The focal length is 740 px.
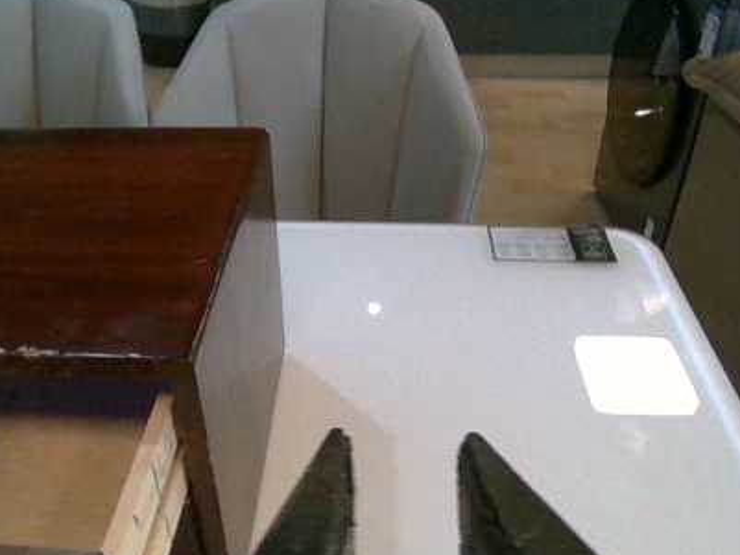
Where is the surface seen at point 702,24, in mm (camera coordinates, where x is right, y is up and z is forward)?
(757, 577, 1709)

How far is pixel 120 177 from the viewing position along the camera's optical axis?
0.47 metres

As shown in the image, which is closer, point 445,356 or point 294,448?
point 294,448

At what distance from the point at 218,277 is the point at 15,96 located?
960mm

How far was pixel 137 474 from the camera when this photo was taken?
1.024ft

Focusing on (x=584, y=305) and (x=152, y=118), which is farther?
(x=152, y=118)

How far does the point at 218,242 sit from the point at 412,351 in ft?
1.03

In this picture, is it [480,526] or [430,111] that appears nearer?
[480,526]

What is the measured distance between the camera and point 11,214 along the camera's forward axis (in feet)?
1.41

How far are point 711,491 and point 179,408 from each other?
426 mm

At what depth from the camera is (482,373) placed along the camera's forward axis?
66.1 cm

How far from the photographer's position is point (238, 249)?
0.42 meters

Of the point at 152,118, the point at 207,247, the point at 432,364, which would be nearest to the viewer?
the point at 207,247

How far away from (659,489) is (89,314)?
0.44 m

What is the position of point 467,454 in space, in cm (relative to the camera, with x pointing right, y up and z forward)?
(1.2, -2.2, 9.2)

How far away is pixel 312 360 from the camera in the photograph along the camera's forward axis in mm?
666

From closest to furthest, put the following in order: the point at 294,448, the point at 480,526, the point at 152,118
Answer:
the point at 480,526, the point at 294,448, the point at 152,118

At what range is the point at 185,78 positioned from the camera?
3.471 ft

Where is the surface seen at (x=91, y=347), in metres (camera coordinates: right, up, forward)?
(-0.127, -0.032, 0.330)

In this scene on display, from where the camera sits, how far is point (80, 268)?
384 mm

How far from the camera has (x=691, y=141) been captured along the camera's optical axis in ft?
5.67

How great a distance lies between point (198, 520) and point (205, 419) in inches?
2.89

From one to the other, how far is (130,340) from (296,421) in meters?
0.29
